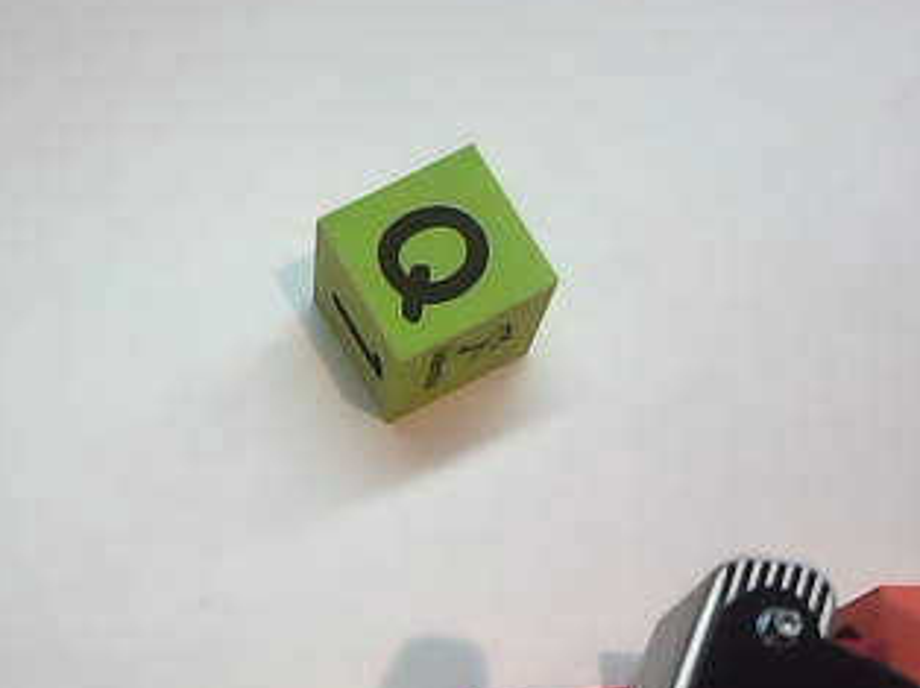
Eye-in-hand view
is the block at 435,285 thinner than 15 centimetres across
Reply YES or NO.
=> YES
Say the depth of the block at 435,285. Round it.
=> ~37 centimetres
